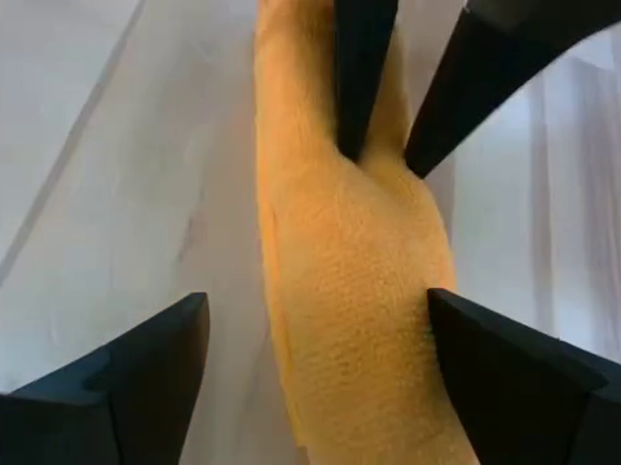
How far from the tips of my gripper is the orange towel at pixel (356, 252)? Measure in centimetres.
1.9 cm.
